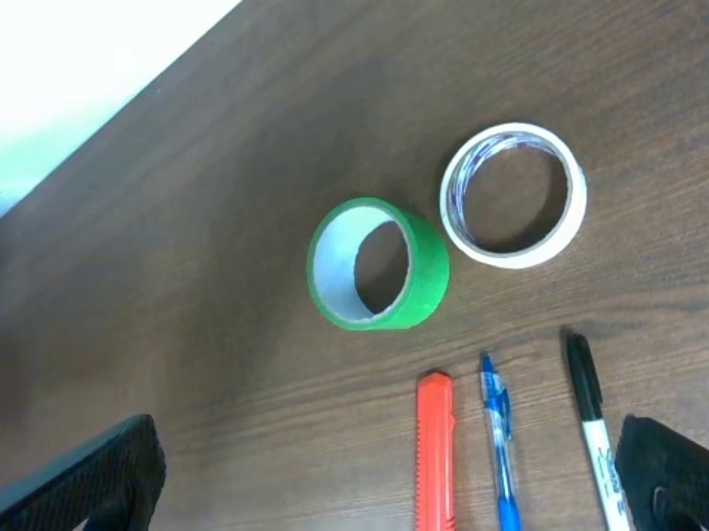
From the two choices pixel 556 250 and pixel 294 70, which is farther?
pixel 294 70

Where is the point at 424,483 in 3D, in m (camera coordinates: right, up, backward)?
(0.048, -0.148, -0.322)

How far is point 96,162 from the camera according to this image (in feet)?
2.079

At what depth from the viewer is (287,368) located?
41.6 centimetres

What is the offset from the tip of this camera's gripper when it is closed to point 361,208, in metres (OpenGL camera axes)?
(-0.003, 0.073, -0.234)

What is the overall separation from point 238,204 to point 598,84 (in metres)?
0.327

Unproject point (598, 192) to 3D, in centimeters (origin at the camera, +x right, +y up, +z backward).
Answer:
(15.3, 4.6, -28.6)

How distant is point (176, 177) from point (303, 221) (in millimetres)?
193

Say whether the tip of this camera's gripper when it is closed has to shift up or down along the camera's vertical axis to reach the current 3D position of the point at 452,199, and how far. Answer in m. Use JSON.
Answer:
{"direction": "up", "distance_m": 0.079}

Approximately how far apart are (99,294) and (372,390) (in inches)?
15.63

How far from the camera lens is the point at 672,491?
0.242 feet

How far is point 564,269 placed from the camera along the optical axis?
29.3 centimetres

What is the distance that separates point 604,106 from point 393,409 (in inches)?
9.92

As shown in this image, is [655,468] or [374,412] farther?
[374,412]

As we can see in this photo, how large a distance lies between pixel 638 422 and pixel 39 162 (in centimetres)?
78.3

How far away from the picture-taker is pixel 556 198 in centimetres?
30.1

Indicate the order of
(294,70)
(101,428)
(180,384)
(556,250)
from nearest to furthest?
(556,250) → (294,70) → (180,384) → (101,428)

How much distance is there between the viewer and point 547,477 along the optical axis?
287mm

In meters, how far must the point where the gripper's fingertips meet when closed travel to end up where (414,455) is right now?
0.268

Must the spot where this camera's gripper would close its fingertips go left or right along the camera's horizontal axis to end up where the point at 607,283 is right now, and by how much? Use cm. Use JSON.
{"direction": "right", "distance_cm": 14.6}

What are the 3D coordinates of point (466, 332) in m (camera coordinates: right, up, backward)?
(0.078, -0.047, -0.327)

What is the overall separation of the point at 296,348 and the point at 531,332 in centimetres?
19.9

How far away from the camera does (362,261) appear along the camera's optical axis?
0.383 m

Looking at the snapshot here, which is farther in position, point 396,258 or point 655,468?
point 396,258

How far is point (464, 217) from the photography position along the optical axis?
33.4cm

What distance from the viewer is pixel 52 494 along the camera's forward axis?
68mm

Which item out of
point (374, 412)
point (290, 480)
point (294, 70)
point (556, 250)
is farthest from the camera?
point (294, 70)
